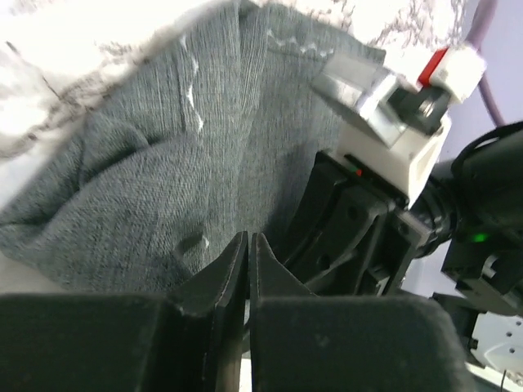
- the cloth at pixel (194,155) left or right of hand: left
- end effector to the cloth at pixel (194,155) axial (metres): 0.026
